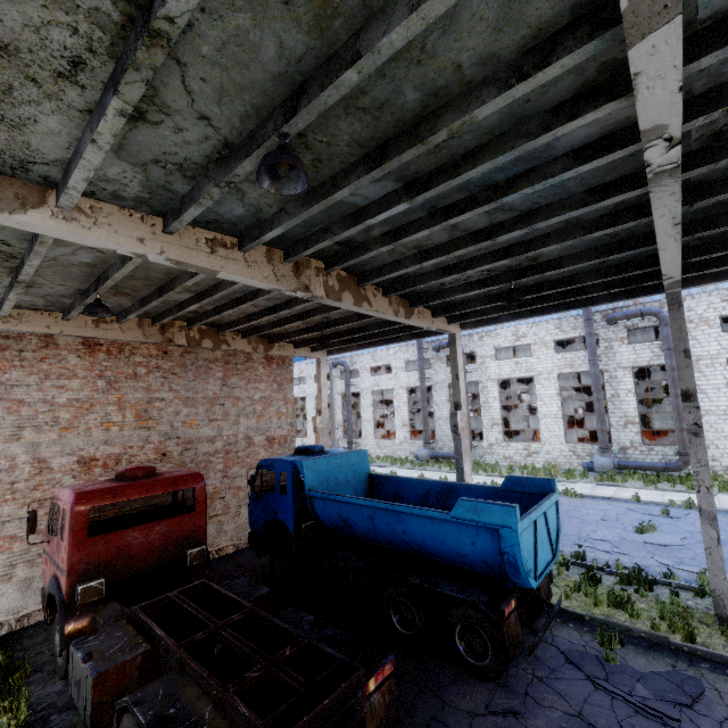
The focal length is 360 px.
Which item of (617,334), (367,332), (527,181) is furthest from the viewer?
(617,334)

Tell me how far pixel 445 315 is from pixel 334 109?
8.15m

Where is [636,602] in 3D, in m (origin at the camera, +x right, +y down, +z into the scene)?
(6.79, 5.94, 9.07)

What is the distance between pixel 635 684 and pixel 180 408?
45.0 ft

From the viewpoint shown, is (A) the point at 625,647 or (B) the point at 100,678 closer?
(B) the point at 100,678

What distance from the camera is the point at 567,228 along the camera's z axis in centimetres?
688

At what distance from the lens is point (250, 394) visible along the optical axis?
15.1 metres

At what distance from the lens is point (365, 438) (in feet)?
127

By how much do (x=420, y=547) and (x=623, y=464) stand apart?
2154cm

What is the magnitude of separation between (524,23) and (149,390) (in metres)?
13.1

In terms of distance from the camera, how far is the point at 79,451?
35.0 feet

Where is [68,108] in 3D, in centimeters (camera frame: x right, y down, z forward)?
(-283, -245, 349)

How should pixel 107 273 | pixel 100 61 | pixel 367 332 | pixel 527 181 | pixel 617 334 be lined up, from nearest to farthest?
pixel 100 61 → pixel 527 181 → pixel 107 273 → pixel 367 332 → pixel 617 334

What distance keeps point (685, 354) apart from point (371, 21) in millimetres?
9991

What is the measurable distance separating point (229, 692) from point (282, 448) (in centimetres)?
1153

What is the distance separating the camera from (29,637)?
8.91 meters

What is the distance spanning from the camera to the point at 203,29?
2871mm

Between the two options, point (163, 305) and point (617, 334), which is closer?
point (163, 305)

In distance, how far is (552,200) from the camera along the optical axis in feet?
20.1

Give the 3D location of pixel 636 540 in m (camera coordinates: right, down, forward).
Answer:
(9.47, 6.15, 12.65)

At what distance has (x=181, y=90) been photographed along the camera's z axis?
3.41 meters

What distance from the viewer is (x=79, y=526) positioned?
7438mm

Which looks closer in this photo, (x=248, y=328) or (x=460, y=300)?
(x=460, y=300)
